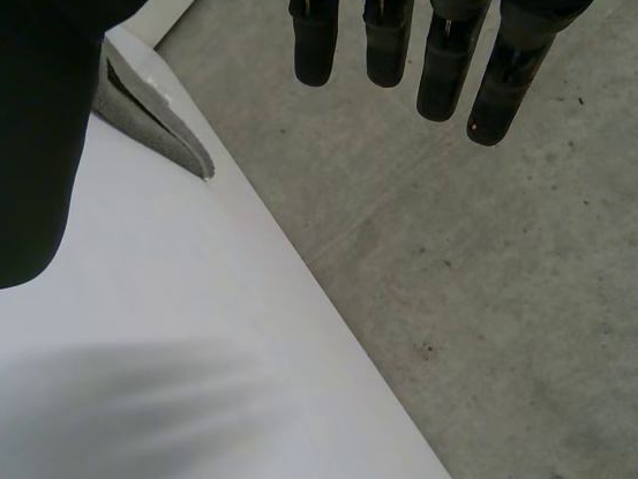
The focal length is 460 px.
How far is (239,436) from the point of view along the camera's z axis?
1.000 feet

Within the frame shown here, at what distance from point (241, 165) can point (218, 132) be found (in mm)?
89

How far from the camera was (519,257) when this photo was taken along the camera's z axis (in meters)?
0.594

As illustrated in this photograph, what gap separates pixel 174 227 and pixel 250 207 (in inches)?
10.01

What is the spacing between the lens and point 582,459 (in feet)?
1.754

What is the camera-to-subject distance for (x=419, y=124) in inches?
26.63

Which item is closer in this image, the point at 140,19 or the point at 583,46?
the point at 583,46

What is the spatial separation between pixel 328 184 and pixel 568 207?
0.333m

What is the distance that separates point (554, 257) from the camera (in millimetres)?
578

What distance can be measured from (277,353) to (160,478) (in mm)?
201

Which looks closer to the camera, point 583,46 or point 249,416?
point 249,416

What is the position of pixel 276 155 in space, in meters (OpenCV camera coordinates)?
(-0.073, -0.142, 0.771)

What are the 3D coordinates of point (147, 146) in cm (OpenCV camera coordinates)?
(-20.3, -11.0, 52.7)

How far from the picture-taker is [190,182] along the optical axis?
1.829ft

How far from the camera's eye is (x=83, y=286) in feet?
0.934

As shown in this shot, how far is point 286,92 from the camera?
780 millimetres

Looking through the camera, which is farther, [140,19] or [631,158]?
[140,19]

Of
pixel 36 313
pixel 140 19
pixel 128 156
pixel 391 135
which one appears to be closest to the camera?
pixel 36 313

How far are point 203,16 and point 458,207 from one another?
0.630m

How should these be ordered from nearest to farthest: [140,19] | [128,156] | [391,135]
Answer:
1. [128,156]
2. [391,135]
3. [140,19]

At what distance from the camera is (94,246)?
0.320m

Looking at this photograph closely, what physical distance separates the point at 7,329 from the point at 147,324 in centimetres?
9.6

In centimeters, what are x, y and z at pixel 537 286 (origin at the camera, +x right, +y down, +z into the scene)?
(27.3, 6.0, 58.1)
